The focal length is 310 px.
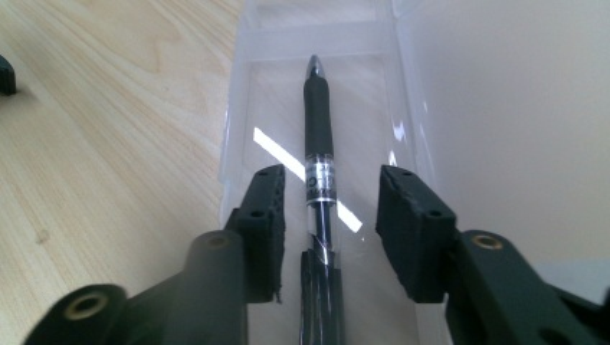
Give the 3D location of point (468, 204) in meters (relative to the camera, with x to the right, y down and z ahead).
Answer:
(0.064, 0.013, 0.123)

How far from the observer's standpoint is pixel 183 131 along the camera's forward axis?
0.489ft

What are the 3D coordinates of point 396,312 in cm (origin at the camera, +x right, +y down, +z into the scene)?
(3.2, 4.9, 10.9)

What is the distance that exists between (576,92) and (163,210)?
189mm

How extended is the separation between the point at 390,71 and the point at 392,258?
9.9 cm

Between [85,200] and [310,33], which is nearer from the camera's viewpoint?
[85,200]

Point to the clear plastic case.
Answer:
(363, 108)

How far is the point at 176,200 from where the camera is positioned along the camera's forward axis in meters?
0.135

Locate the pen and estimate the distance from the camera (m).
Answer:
[320, 135], 0.129 m

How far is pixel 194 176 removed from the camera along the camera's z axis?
0.139 m

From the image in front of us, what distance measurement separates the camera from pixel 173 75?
0.538 ft

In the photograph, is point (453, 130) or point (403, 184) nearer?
point (403, 184)

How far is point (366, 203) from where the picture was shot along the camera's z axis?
0.126 m

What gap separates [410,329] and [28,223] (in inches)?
6.45

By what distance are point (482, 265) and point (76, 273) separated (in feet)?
0.474

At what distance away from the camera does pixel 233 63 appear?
16.3 centimetres

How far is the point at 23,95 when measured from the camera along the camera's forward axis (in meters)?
0.168

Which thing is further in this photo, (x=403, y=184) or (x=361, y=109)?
(x=361, y=109)

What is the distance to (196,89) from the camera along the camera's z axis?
0.159m
